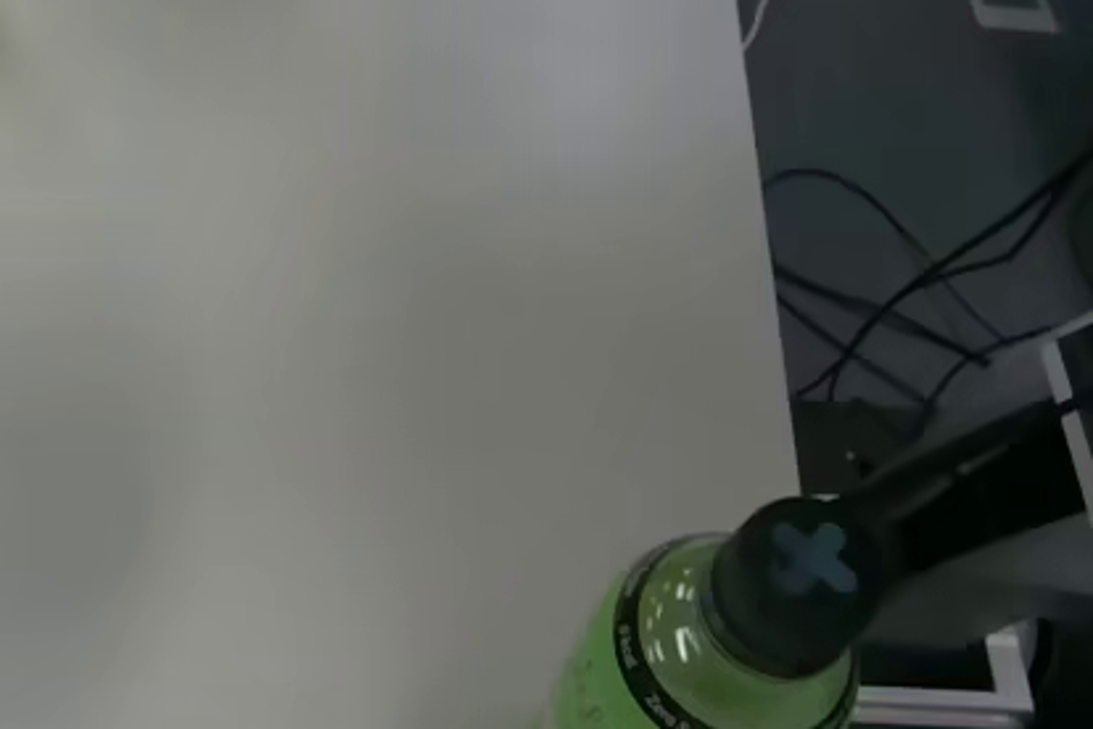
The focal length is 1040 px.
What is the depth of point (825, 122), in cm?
169.1
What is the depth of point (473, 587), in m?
0.419
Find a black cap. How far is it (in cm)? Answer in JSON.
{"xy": [790, 587], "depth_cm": 19.2}
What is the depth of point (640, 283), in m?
0.502
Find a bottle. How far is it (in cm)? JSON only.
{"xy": [695, 688], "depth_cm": 21.8}
